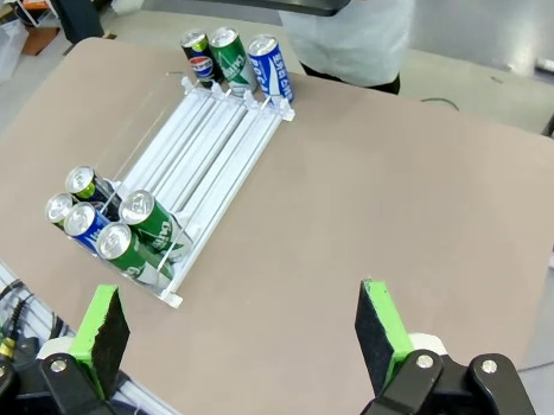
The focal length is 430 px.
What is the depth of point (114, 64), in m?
1.006
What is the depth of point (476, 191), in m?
0.567
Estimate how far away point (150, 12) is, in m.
2.875
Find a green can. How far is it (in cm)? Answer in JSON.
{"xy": [144, 214], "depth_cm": 53.4}
